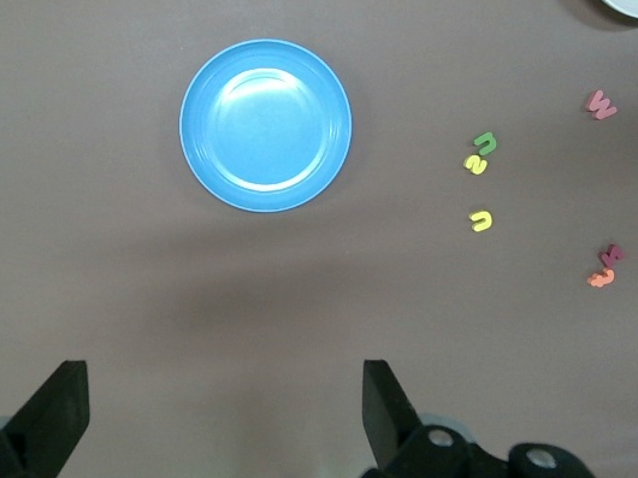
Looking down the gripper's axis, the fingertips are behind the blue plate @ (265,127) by 402 mm.
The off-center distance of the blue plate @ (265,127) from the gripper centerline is 20 mm right.
